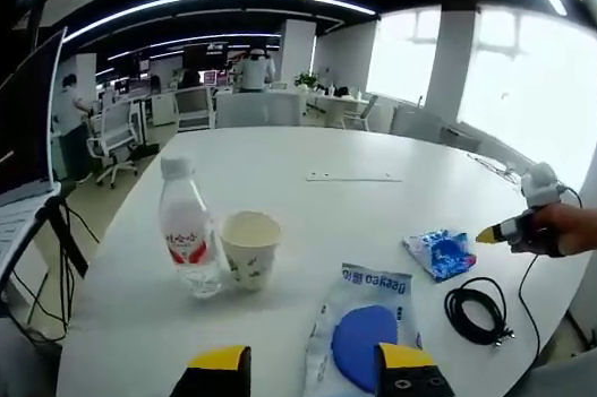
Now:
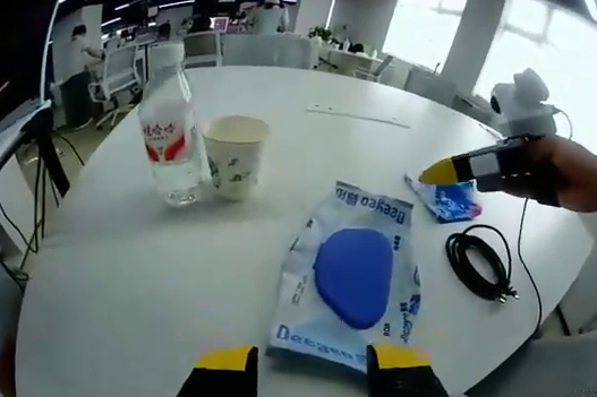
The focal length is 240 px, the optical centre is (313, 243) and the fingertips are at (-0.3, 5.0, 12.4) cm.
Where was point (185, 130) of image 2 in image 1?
[205, 237]
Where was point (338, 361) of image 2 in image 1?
out of view
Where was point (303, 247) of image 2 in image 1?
[320, 332]
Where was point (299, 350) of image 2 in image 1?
out of view
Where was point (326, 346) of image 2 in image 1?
out of view
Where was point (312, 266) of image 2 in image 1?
[330, 347]
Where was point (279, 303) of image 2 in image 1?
[307, 383]
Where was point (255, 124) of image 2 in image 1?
[268, 224]
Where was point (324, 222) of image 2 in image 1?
[336, 305]
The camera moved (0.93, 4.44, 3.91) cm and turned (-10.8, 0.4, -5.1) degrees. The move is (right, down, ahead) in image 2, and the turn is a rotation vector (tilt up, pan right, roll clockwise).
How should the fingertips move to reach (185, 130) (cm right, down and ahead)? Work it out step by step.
In image 1: (205, 237)
Lens distortion: too large to triangulate
Estimated depth ≈ 17.7 cm
Right of the camera ≈ -11.6 cm
Down from the camera ≈ -10.3 cm
Offset = (right, down, depth) - fingertips = (-11.6, -10.3, 17.7) - (-0.3, 5.0, 12.4) = (-11.3, -15.3, 5.3) cm
Between the fingers? no
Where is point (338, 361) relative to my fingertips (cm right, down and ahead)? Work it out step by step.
In image 1: out of view, so can't triangulate
Estimated depth ≈ 14.9 cm
Right of the camera ≈ 1.7 cm
Down from the camera ≈ 8.0 cm
Offset = (right, down, depth) - fingertips = (1.7, 8.0, 14.9) - (-0.3, 5.0, 12.4) = (2.0, 3.0, 2.5) cm
Between the fingers? no
